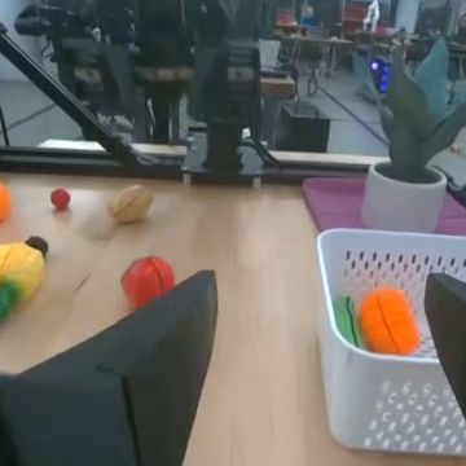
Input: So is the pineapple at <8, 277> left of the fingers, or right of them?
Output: left
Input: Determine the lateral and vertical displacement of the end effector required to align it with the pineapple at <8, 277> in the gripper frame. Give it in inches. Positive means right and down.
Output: [-9.1, 4.0]
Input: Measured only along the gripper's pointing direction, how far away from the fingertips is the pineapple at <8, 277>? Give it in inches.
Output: 8.3
